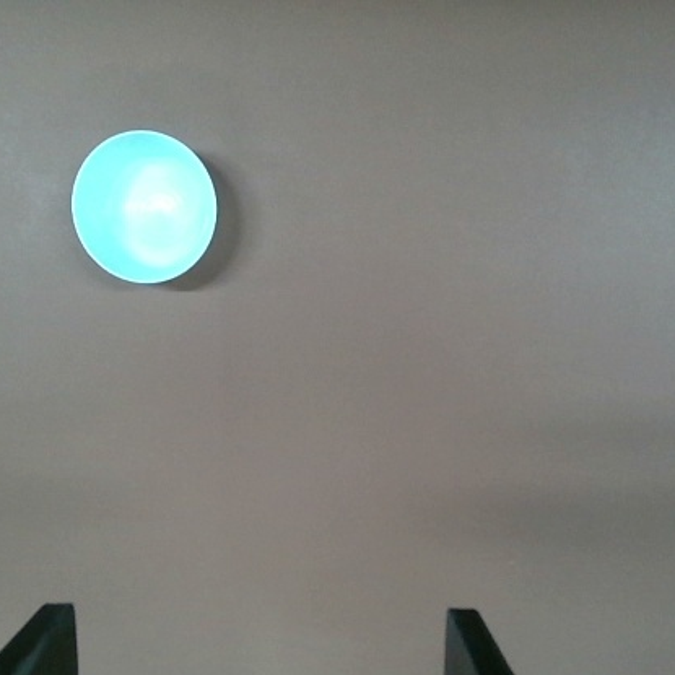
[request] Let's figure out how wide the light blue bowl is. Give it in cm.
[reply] 12.1cm
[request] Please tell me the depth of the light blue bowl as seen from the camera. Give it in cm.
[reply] 54.7cm
